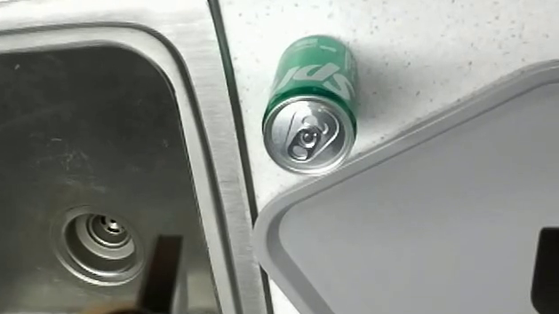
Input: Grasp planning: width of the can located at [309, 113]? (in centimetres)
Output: I'd estimate 5.0 centimetres.
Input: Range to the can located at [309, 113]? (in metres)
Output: I'd say 0.378 metres.
